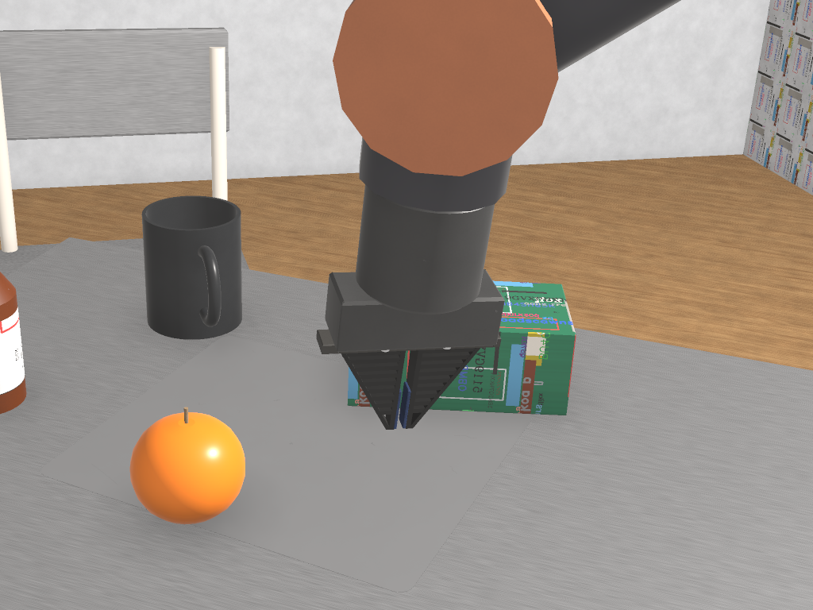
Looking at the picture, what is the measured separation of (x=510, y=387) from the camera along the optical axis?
2.809 feet

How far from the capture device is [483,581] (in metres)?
0.688

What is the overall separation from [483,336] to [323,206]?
3110 mm

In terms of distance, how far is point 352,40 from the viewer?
1.645 ft

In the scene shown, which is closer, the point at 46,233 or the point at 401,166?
the point at 401,166

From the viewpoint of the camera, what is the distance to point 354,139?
3.955m

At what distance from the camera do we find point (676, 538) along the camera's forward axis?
0.736 meters

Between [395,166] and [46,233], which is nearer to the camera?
[395,166]

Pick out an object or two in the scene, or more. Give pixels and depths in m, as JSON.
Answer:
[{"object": "mug", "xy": [193, 266], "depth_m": 0.921}]

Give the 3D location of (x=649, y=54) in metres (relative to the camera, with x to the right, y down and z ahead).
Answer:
(0.856, -0.881, 4.132)

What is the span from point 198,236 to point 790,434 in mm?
469

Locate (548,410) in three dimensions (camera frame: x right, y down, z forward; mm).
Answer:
(104, 77, 864)

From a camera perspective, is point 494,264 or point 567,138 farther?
point 567,138

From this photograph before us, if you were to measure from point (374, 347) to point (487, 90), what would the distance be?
16.3cm

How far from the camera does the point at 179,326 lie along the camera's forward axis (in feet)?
3.095

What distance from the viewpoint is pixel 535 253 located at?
3430mm

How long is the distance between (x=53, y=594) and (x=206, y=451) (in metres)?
0.116

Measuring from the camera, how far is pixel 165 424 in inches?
27.92
